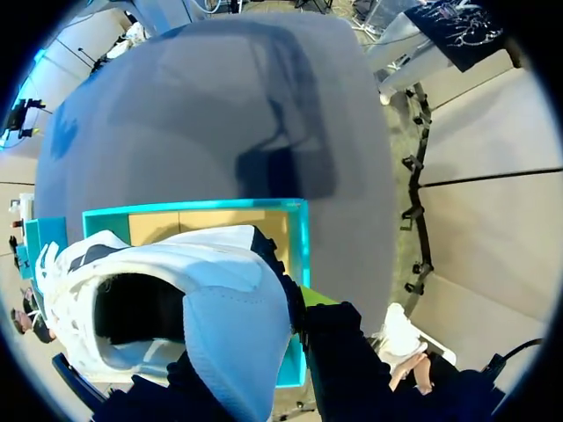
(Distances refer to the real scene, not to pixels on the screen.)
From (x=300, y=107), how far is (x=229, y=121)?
5.82 inches

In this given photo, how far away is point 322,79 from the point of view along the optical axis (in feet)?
1.10

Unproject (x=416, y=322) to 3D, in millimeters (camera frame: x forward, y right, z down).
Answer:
(967, 1060, 830)

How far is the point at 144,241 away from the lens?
0.32 metres

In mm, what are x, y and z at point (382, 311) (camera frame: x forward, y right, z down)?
(360, 250, 236)

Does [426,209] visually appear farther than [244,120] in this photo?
Yes

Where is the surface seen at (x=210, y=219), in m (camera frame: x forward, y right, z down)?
(0.328, -0.128, 0.008)

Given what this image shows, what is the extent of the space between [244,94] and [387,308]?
59.3 centimetres

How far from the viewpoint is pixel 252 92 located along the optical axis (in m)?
0.33

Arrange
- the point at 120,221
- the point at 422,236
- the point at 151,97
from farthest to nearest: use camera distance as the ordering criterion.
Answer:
the point at 422,236 → the point at 151,97 → the point at 120,221

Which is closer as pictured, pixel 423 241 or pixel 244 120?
pixel 244 120

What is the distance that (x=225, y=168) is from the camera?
0.33 metres

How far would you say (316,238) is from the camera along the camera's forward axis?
1.129 feet

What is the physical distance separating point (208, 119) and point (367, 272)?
46.2 centimetres

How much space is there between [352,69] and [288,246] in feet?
1.51

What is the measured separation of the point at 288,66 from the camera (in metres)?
0.33

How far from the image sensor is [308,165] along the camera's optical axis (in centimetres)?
34.0

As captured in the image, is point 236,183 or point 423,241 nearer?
point 236,183

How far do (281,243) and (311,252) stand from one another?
0.06 meters

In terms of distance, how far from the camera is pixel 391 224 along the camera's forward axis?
35.2 cm

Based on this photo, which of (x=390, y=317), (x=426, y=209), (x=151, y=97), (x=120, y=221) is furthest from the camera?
(x=426, y=209)

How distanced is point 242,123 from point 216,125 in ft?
0.17

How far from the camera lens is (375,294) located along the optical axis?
35.6cm
